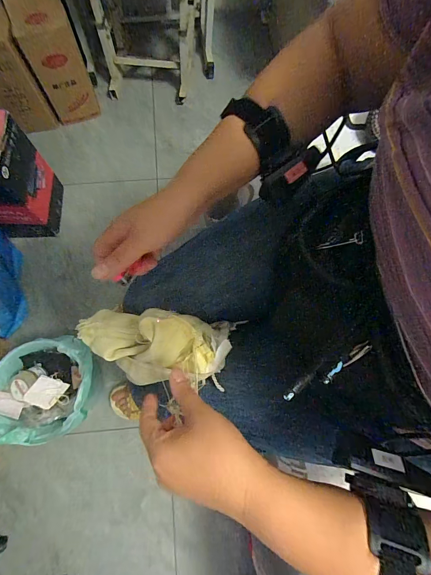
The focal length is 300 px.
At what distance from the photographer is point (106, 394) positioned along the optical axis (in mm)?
885

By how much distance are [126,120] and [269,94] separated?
1089 millimetres

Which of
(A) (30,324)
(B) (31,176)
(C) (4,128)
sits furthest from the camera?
(A) (30,324)

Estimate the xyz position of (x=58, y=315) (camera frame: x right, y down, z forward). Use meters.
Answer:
(-0.525, 0.088, 0.983)

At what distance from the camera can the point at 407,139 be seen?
0.599 feet

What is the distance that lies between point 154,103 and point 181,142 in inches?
8.05

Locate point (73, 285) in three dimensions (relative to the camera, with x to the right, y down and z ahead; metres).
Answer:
(-0.497, -0.012, 1.022)

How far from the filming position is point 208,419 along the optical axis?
10.83 inches

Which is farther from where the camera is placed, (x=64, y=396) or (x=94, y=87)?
(x=94, y=87)

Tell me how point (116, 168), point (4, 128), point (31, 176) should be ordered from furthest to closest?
point (116, 168) → point (31, 176) → point (4, 128)

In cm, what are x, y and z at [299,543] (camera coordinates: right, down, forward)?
(5.6, 17.4, 22.6)

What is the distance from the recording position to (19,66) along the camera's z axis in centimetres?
87.2

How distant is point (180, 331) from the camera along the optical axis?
1.165 feet

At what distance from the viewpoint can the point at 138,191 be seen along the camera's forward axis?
1.071m

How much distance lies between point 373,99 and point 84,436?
986 millimetres

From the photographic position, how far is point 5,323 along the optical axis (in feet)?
2.882

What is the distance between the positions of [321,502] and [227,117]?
330mm

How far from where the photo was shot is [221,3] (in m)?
1.190

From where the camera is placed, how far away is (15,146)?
744mm

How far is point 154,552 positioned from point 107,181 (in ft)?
3.727

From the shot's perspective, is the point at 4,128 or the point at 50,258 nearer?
the point at 4,128

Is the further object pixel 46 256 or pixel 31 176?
pixel 46 256

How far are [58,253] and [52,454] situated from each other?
60.6 cm
